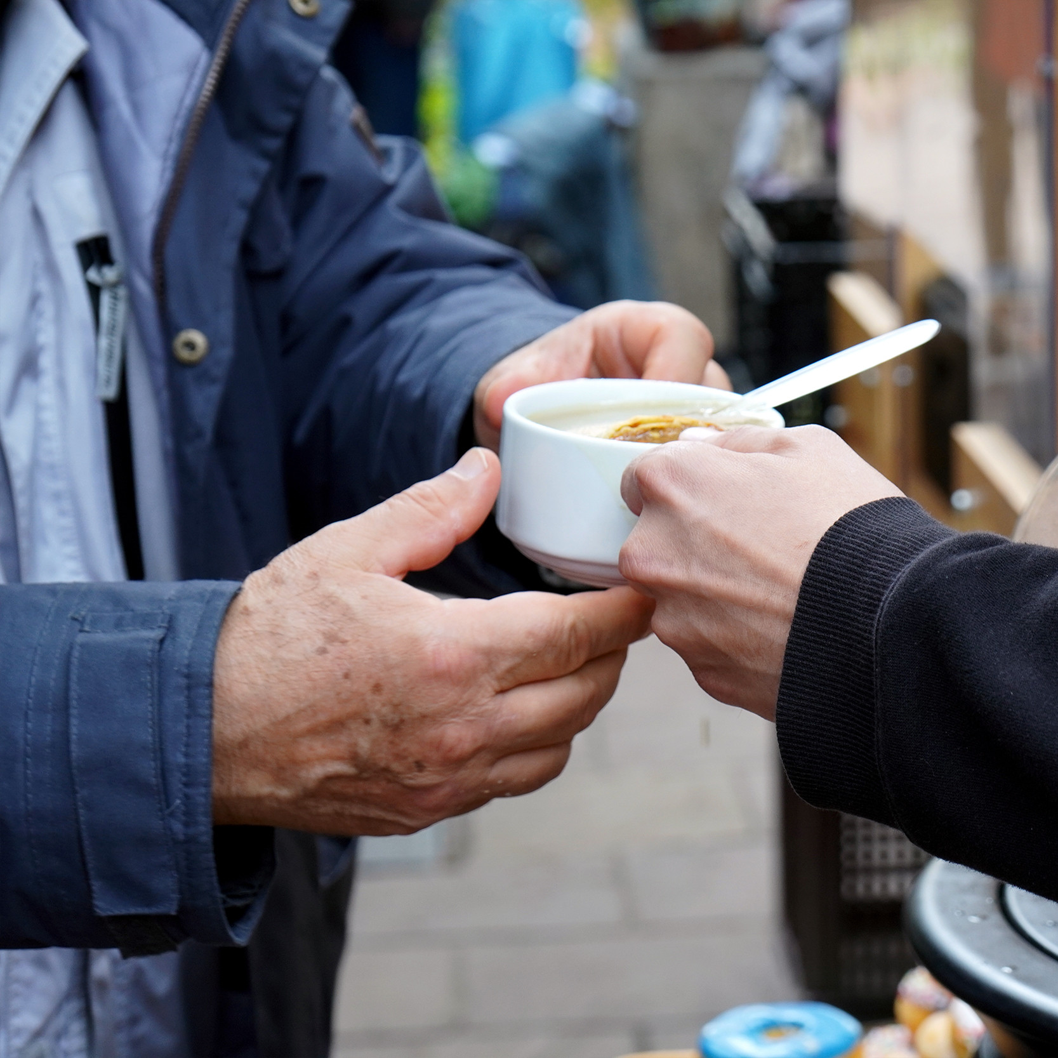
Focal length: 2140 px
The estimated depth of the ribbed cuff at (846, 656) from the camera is 28.5 inches.
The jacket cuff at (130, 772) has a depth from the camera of 30.7 inches.
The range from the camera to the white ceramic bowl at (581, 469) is 31.4 inches.
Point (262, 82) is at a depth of 38.8 inches.
